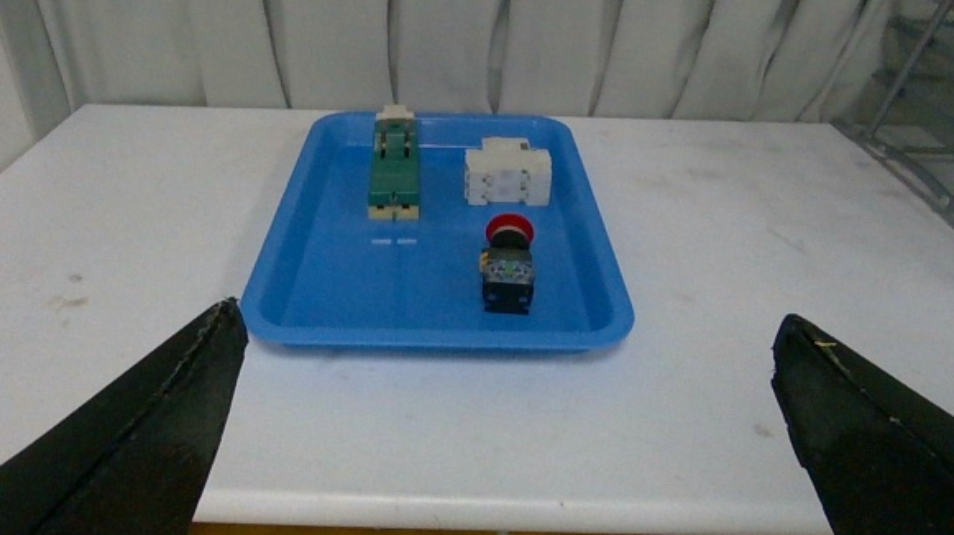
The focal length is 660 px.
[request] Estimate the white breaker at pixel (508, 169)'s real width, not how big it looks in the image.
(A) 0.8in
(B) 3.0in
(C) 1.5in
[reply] (B)
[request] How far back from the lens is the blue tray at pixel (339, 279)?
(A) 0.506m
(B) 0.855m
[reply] (A)
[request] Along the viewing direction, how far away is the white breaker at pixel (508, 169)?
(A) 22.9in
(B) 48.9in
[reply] (A)
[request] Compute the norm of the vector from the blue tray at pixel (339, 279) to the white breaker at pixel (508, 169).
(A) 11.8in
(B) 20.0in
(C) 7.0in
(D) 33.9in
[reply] (C)
